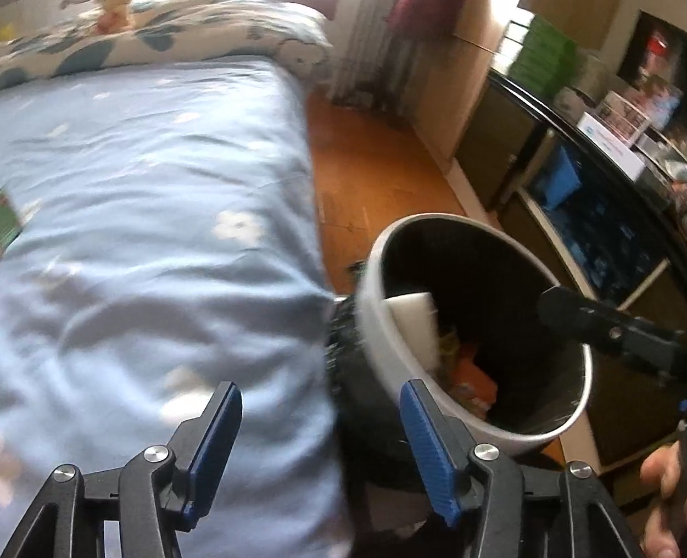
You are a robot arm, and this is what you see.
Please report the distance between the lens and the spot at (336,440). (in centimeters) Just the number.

21.5

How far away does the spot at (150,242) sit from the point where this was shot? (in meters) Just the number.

0.234

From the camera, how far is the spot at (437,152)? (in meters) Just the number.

1.748

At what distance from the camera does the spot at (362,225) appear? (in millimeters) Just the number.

1182

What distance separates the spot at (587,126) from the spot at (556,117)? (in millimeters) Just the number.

131

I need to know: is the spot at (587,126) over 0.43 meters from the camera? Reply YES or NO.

YES

